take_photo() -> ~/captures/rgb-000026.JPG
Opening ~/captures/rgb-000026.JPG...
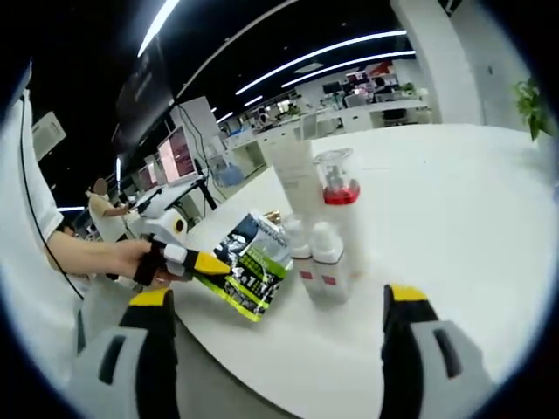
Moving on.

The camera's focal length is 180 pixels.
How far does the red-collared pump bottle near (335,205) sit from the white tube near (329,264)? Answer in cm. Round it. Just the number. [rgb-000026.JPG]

6

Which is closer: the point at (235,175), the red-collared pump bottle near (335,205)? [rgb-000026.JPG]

red-collared pump bottle near (335,205)

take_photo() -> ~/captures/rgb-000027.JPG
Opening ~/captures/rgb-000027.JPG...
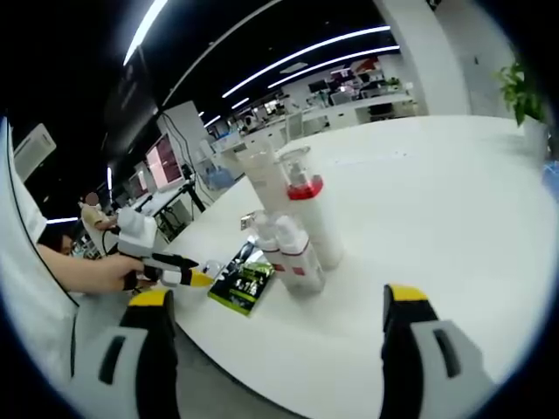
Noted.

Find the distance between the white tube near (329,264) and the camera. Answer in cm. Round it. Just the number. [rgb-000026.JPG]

17

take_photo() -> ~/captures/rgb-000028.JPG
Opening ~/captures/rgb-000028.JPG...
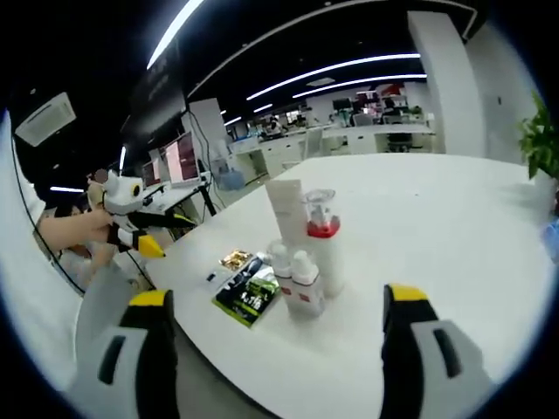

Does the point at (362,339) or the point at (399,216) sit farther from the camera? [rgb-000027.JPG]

point at (399,216)

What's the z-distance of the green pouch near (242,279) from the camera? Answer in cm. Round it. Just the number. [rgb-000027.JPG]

29

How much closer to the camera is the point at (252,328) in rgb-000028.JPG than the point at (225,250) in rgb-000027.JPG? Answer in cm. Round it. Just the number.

16

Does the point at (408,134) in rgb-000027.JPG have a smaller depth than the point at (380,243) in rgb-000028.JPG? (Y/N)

N

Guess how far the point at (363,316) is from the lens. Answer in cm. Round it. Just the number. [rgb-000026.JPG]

17

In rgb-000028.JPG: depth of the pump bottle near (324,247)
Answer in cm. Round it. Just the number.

22

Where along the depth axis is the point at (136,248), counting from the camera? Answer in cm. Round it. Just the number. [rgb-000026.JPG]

23

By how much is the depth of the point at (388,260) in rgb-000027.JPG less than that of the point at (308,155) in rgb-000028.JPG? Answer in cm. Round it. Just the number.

175

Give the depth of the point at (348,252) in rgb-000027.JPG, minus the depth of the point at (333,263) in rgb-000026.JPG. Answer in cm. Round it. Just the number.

9

